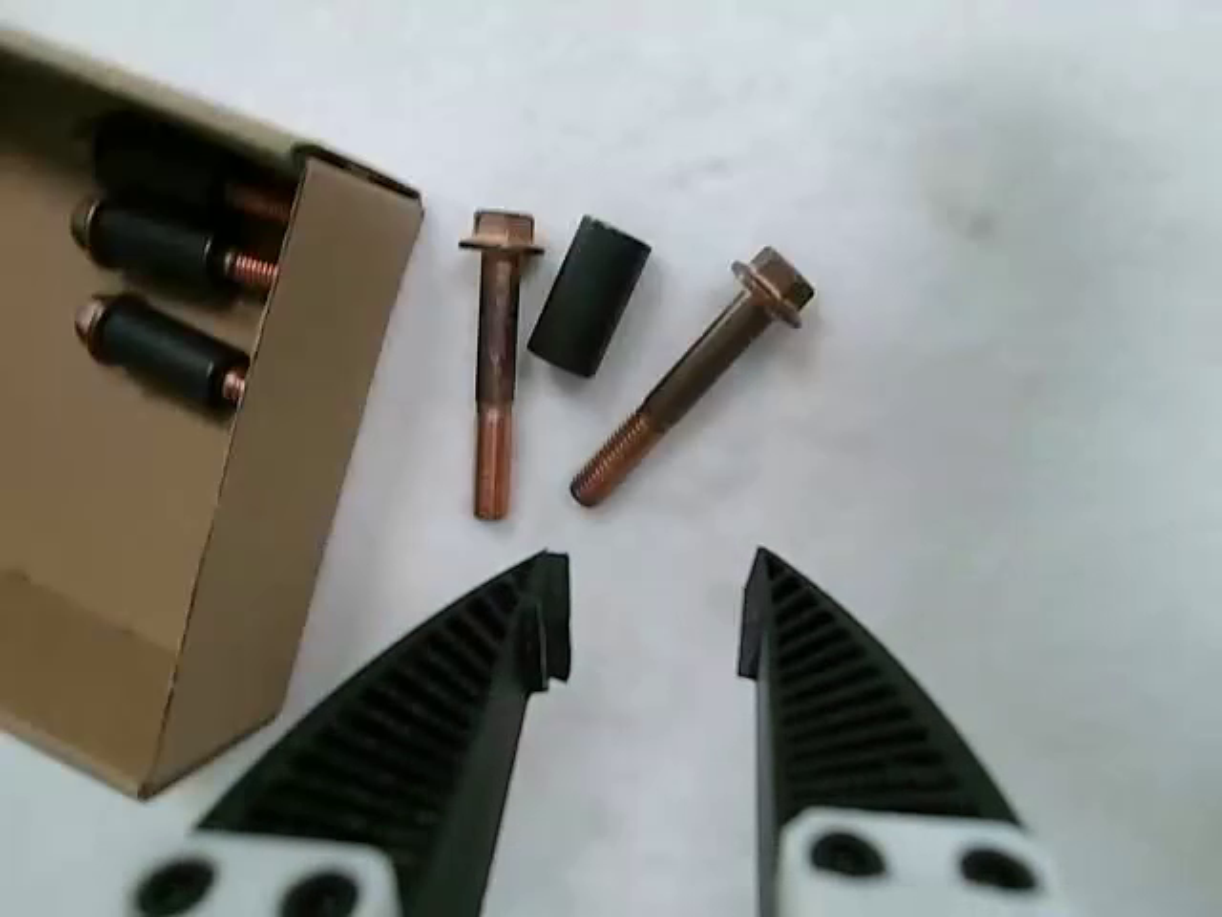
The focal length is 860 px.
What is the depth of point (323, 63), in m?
0.24
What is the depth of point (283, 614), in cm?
23.9
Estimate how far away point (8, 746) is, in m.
0.29
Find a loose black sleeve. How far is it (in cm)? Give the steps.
Position in the image: (589, 295)
Edge pixels: (557, 365), (619, 229)
Span in the image = √((619 - 557)² + (365 - 229)²) = 149 px
Real span ≈ 3.6 cm
Distance from the camera = focal length · real span / span in the image = 860 · 3.6 / 149 = 20.8 cm
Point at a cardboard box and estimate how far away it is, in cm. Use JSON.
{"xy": [289, 480], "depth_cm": 21.8}
